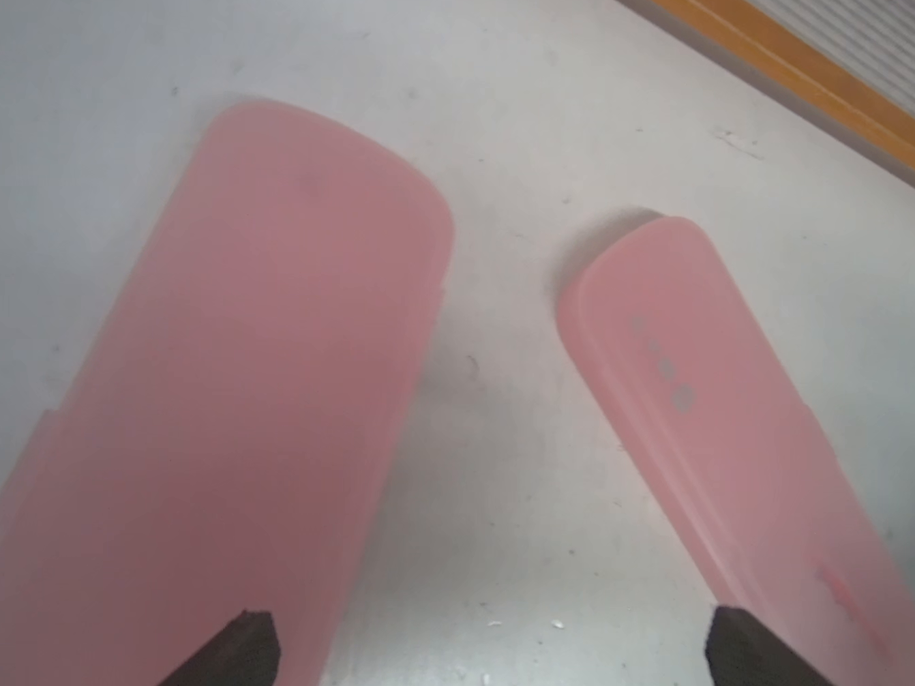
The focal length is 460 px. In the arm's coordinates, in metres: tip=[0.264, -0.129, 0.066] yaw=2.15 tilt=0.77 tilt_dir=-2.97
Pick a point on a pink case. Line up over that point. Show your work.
Pink case: pixel (187, 505)
Where the gripper would land: (411, 574)
Gap right in the picture ≈ -0.061 m
Gap up in the picture ≈ 0.020 m
Picture right, in the arm's axes = (cos(yaw), sin(yaw)) = (cos(2.15), sin(2.15)) = (-0.547, 0.837)
Picture up, in the arm's axes = (-sin(yaw), cos(yaw)) = (-0.837, -0.547)
Move = gap right × picture right + gap up × picture up = -0.061 × (-0.547, 0.837) + 0.020 × (-0.837, -0.547) = (0.017, -0.062) m
Target = tip + move = (0.264, -0.129) + (0.017, -0.062) = (0.281, -0.191) m
Distance to move = √(0.017² + (-0.062)²) = 0.064 m
Lined up already (within 0.02 m)? 0.064 ≥ 0.02, so no
